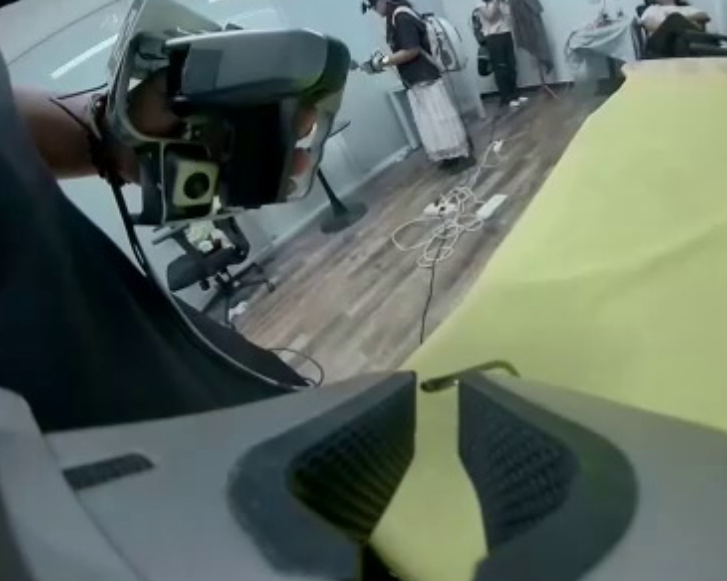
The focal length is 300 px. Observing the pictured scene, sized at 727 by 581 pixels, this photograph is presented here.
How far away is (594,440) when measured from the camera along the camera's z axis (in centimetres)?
5.4

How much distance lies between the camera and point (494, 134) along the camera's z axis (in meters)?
2.308

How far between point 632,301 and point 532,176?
183.5cm

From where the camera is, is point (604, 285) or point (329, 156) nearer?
point (604, 285)

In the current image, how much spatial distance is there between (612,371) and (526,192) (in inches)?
67.42

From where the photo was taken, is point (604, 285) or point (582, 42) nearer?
point (604, 285)

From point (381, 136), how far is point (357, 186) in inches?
22.28

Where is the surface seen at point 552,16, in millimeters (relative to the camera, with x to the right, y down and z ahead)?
(1815, -2722, 1780)

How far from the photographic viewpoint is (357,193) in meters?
2.600

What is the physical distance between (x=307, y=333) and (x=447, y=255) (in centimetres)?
83.6

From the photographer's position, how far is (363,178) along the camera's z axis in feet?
8.882

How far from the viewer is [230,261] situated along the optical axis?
1.917m

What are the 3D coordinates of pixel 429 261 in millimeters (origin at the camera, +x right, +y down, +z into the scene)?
(345, -148, 1551)

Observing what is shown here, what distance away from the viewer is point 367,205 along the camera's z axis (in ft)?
7.668

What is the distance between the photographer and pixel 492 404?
0.281 ft

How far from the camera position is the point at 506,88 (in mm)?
2620
